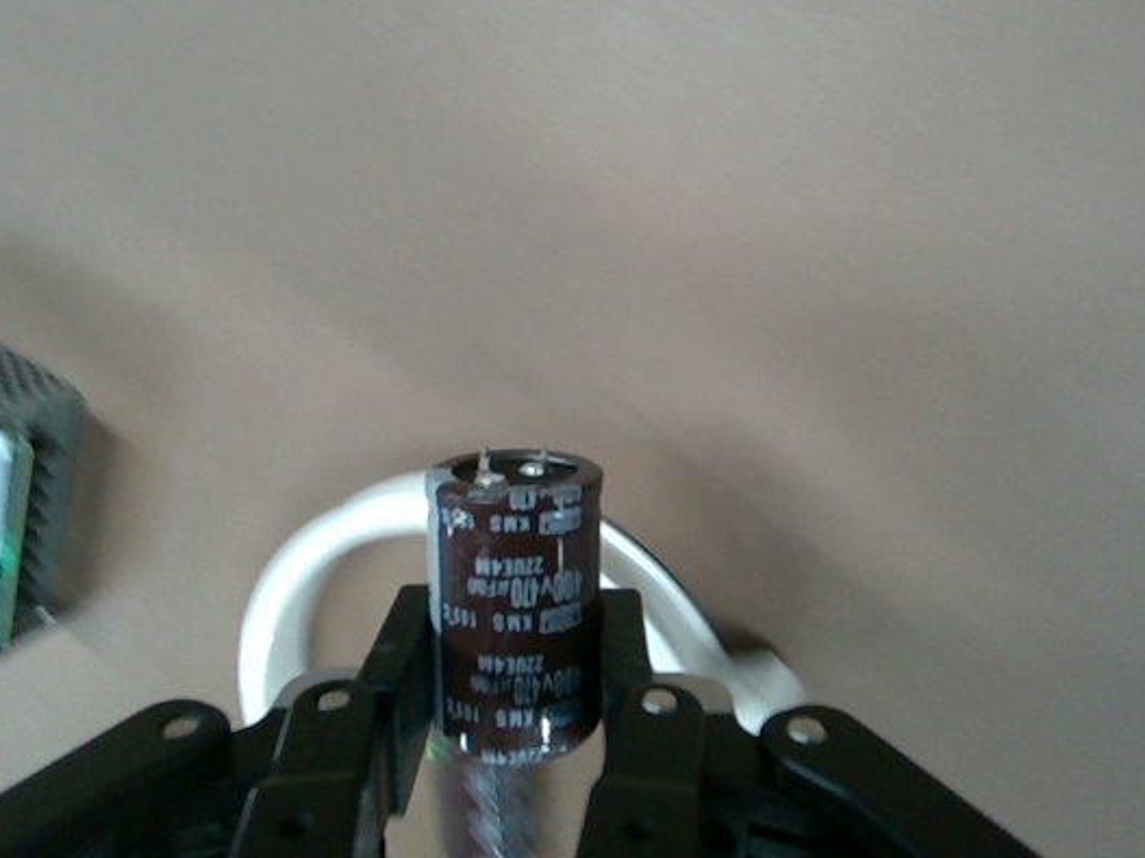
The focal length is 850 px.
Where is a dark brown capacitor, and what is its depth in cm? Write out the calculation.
Location: (513, 565)
Endpoints: (511, 763), (514, 450)
Size in the image = √((514 − 511)² + (763 − 450)²) = 313 px
True size ≈ 5.2 cm
Depth = focal length × true size / size in the image = 850 × 5.2 / 313 = 14.1 cm
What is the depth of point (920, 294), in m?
0.21
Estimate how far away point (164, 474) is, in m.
0.30
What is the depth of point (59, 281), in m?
0.30
